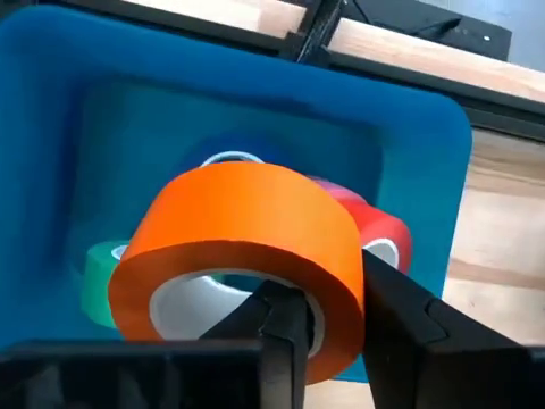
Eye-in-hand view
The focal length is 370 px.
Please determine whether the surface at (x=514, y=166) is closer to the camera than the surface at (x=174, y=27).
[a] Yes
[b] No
b
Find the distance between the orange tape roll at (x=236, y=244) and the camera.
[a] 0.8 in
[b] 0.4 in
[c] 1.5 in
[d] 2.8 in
d
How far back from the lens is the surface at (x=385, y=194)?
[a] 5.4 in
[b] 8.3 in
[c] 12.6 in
b
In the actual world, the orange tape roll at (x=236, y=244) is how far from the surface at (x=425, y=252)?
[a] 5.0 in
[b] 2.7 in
a
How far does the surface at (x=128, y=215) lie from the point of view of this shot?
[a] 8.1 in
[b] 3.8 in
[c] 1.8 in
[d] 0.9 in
a
